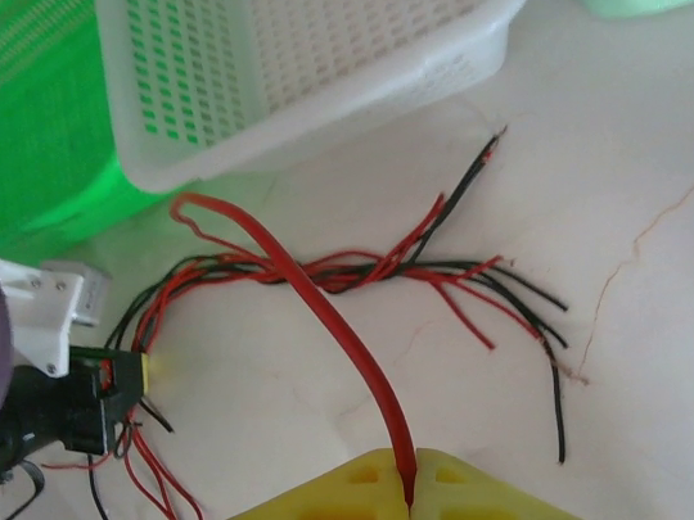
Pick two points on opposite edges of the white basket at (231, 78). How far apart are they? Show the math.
Actual size ≈ 22.3 cm
Edges: (108, 89), (462, 89)
Size in pixels = 462 − 108 = 354 px
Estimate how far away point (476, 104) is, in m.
0.32
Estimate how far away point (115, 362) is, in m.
0.35
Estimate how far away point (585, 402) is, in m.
0.28
